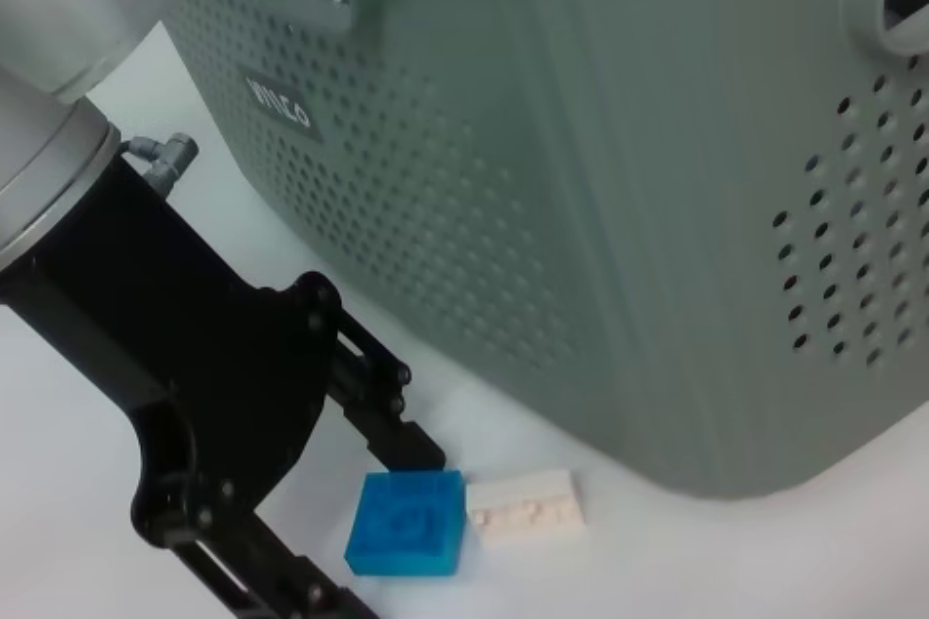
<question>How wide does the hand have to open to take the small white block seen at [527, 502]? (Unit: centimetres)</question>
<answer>1.6 centimetres</answer>
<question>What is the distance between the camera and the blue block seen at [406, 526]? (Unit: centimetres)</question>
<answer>35.6 centimetres</answer>
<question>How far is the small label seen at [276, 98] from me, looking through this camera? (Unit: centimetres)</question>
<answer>39.8 centimetres</answer>
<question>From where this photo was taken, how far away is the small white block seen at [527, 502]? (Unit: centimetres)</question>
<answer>34.5 centimetres</answer>
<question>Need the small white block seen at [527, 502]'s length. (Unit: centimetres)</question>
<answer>3.3 centimetres</answer>
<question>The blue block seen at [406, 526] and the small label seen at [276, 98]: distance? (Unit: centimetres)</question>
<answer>14.3 centimetres</answer>
